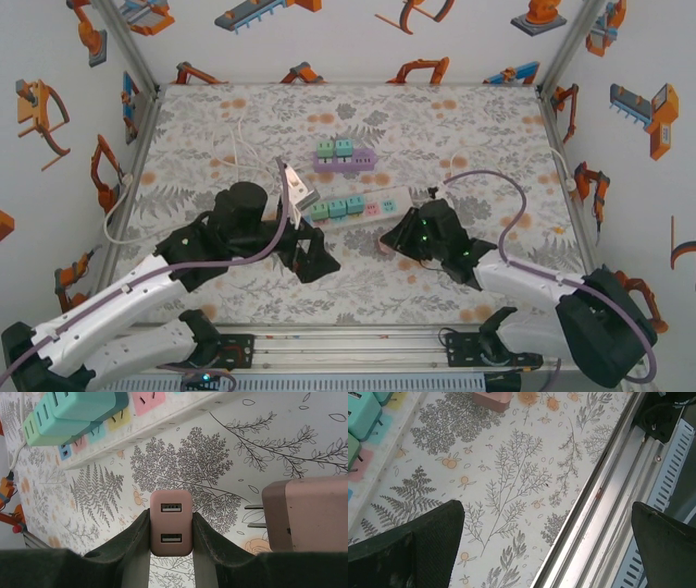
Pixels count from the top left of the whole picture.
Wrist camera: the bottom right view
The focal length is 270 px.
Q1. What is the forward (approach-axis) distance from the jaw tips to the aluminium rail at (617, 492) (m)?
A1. 0.157 meters

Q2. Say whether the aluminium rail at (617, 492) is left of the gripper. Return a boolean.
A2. false

